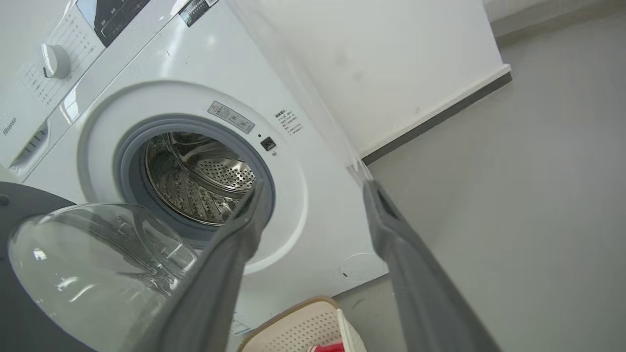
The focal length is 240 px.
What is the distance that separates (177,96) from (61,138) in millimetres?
266

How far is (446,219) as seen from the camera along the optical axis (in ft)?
2.213

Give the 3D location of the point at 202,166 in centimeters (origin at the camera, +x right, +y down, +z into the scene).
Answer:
(-39.9, -2.9, 89.7)

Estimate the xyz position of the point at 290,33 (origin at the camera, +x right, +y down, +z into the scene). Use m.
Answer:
(-0.071, -0.513, 0.873)

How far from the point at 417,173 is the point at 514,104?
419 millimetres

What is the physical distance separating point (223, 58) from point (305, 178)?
0.251 m

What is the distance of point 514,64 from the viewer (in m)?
1.015

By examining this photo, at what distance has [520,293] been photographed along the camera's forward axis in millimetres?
454

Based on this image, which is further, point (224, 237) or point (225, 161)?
point (225, 161)

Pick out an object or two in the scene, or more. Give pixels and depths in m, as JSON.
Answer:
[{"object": "washing machine", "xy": [293, 196], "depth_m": 0.527}]

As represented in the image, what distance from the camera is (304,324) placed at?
0.586 metres

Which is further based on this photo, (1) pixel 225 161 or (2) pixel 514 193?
(1) pixel 225 161

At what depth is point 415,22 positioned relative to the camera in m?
0.855

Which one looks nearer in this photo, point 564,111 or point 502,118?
point 564,111

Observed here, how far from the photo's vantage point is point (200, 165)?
89.6 cm

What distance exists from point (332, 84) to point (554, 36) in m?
0.999

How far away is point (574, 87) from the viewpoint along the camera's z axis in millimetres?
725

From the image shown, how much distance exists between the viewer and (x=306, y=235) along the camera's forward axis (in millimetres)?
560
